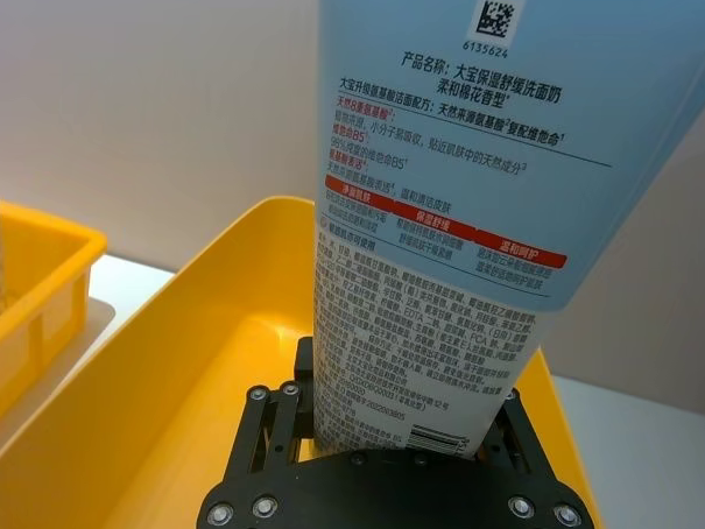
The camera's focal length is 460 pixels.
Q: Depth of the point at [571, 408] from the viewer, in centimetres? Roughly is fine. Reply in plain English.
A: The camera is 45 centimeters from the point at [571, 408].
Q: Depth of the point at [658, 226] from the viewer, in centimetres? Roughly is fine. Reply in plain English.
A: The camera is 39 centimeters from the point at [658, 226].
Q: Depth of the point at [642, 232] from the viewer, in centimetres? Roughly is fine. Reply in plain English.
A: The camera is 40 centimeters from the point at [642, 232].
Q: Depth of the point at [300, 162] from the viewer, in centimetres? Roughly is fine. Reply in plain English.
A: The camera is 38 centimeters from the point at [300, 162].
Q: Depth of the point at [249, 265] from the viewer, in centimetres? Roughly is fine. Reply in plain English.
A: The camera is 34 centimeters from the point at [249, 265].
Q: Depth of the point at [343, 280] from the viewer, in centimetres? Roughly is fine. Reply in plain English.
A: The camera is 11 centimeters from the point at [343, 280].
